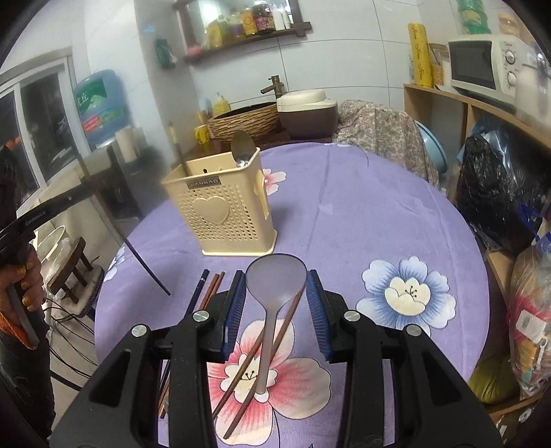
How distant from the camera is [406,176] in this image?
42.5cm

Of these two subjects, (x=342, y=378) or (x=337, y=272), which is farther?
(x=337, y=272)

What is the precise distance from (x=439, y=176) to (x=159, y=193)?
5.153 feet

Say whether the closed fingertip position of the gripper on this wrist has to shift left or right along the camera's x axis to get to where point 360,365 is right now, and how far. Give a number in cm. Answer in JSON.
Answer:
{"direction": "right", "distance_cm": 2.5}

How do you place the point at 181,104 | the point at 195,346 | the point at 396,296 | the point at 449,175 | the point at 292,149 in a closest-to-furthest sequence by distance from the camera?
the point at 195,346, the point at 396,296, the point at 292,149, the point at 449,175, the point at 181,104

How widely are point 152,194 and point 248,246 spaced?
97.5cm

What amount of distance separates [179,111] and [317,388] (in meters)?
1.303

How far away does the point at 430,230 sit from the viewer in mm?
288

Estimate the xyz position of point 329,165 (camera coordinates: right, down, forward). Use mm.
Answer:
(137, -147, 523)

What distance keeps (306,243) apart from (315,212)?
8.2 cm

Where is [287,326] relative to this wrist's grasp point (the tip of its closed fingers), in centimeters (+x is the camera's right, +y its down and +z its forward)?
(1.2, 9.0, 10.5)

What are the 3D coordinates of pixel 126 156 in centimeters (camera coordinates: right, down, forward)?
(-71.1, -31.3, 78.4)

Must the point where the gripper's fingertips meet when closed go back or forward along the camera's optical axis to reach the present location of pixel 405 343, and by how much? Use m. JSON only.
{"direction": "back", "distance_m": 0.071}

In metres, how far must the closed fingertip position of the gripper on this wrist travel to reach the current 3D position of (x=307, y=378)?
0.141

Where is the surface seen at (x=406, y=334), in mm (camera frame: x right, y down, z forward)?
(50, 43, 61)

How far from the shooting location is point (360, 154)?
0.541 metres

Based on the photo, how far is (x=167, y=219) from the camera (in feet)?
1.625

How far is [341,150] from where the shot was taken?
0.568m

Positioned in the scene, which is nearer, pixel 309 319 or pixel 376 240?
pixel 309 319

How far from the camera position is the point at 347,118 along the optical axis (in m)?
0.801

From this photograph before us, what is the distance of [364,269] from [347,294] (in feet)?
0.153

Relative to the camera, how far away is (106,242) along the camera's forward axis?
97.7 cm

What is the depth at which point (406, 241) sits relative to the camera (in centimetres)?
28.8

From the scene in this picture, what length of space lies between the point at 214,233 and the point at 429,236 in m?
0.354

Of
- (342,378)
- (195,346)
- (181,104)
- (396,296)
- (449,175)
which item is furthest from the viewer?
(181,104)

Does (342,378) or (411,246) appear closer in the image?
(342,378)

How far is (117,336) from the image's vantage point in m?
0.241
